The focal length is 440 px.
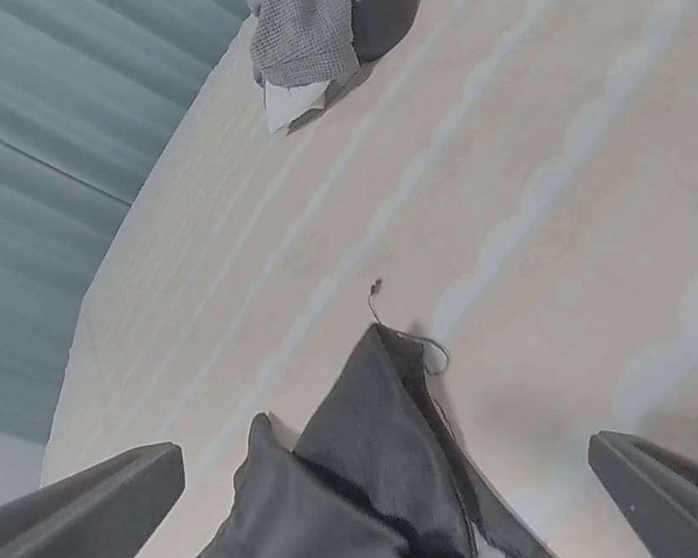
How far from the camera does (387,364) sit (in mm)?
162

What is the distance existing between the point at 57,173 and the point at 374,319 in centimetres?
165.1

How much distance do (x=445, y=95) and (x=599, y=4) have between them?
93mm

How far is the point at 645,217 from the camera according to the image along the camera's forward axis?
0.399ft

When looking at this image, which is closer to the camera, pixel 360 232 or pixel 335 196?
pixel 360 232

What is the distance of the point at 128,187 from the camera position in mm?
1527

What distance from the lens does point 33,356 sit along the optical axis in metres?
1.821

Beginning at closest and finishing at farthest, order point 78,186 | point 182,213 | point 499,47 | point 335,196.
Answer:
point 499,47
point 335,196
point 182,213
point 78,186

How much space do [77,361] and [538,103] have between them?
3.780 ft

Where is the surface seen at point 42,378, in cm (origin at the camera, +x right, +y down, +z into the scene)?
(-146.8, 50.7, 190.6)

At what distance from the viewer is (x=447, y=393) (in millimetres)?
162

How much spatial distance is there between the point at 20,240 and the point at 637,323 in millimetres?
1946

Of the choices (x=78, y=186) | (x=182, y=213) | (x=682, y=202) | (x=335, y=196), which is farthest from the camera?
(x=78, y=186)

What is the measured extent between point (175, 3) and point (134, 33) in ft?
0.545

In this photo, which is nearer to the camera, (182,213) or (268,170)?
(268,170)

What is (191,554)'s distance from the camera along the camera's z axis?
0.866 ft

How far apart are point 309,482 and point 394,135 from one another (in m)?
0.187

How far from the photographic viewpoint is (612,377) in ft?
0.380

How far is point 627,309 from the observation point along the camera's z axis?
11.8 centimetres

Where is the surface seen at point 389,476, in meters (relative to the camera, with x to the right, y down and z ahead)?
(0.014, 0.070, 0.152)

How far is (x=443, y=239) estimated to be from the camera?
0.624 feet

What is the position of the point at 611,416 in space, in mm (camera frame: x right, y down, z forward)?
(73, 40, 112)
